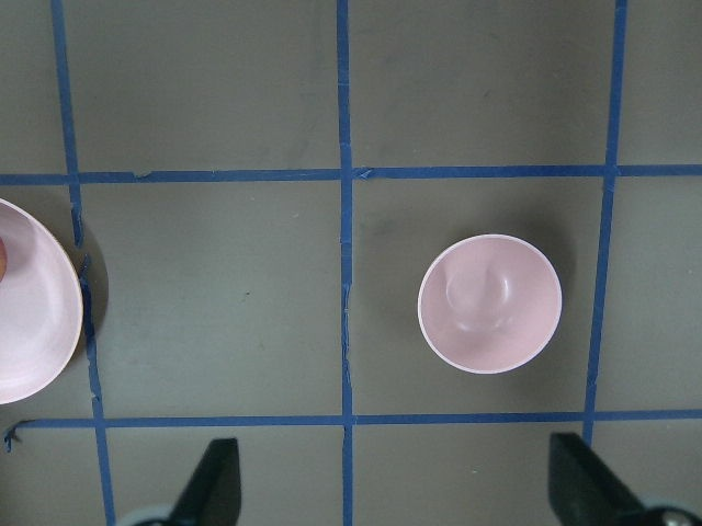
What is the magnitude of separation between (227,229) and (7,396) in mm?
256

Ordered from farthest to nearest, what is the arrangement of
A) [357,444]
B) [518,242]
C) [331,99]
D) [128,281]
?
1. [357,444]
2. [128,281]
3. [331,99]
4. [518,242]

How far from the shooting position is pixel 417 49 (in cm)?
43.3

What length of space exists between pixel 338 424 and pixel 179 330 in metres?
0.177

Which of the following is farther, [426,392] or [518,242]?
[426,392]

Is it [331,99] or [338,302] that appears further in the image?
[338,302]

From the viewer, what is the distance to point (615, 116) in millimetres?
443

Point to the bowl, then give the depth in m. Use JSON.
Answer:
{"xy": [490, 304], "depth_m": 0.470}

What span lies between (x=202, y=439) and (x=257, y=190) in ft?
0.823

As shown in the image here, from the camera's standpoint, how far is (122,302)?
0.472 m

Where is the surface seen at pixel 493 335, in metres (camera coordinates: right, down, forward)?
(0.128, 0.065, 0.465)

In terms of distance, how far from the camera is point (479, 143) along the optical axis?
44.7cm

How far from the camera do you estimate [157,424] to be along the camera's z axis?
1.627ft

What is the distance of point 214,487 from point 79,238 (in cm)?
41.0

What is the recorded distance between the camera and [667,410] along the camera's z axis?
0.495 metres

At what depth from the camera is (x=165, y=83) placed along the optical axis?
43.7cm

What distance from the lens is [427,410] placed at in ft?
1.623

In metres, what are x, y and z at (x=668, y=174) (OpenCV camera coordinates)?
(0.282, -0.080, 0.452)
